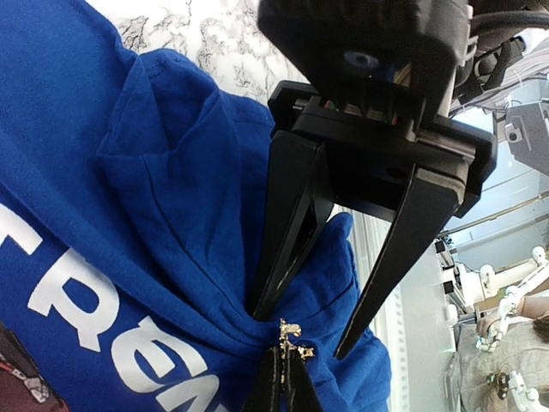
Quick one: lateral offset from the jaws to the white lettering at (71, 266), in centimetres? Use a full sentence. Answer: The side offset from the fingertips to the white lettering at (71, 266) works out to 7cm left.
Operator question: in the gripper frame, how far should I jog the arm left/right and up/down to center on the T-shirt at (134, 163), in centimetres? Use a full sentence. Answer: The alignment correction needed for the T-shirt at (134, 163) in the end effector's frame is 5cm left and 6cm up.
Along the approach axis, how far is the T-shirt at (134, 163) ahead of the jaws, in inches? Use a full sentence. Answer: Measured along the approach axis, the fingertips are short of the T-shirt at (134, 163) by 1in.
